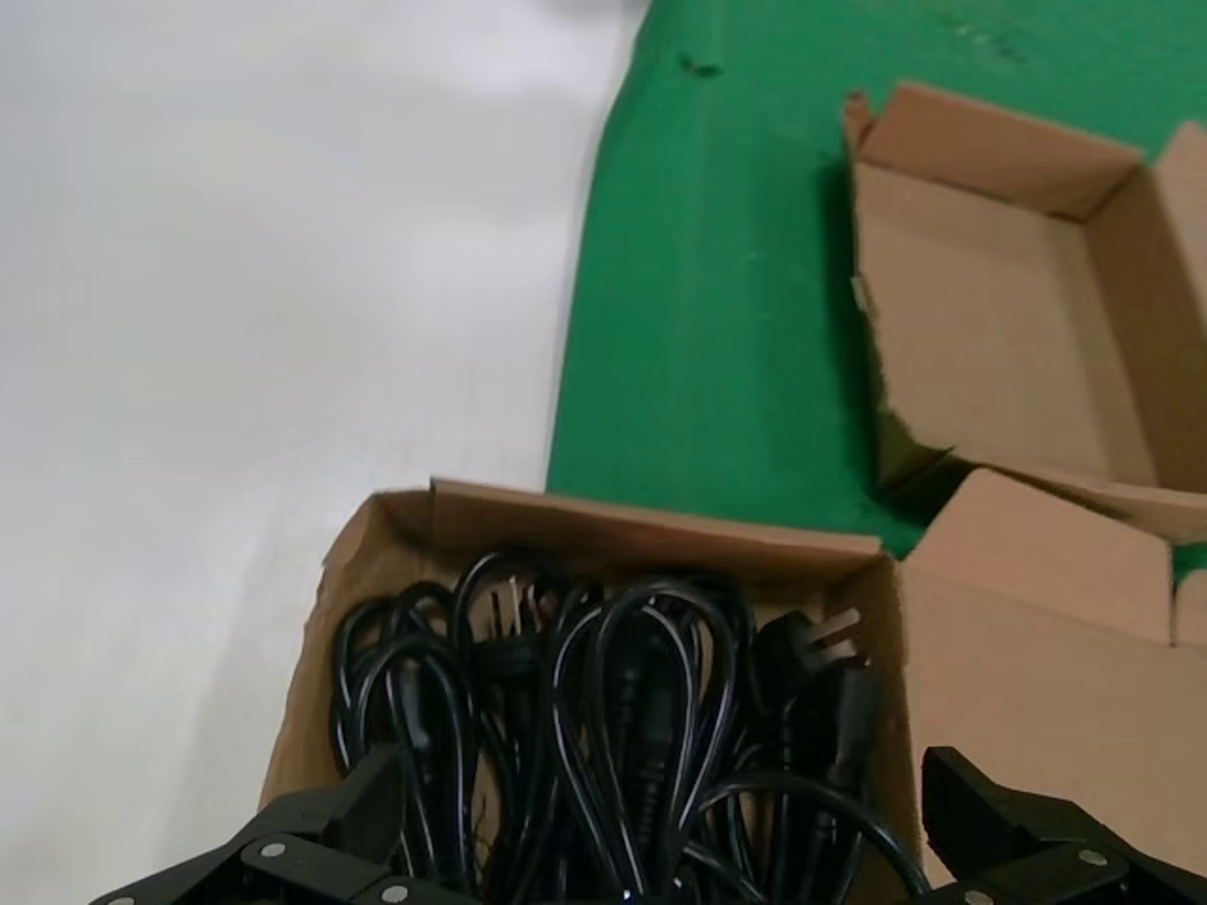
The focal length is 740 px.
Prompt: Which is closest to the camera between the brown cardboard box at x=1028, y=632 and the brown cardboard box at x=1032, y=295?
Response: The brown cardboard box at x=1028, y=632

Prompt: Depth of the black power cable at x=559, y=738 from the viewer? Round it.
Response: 22 cm

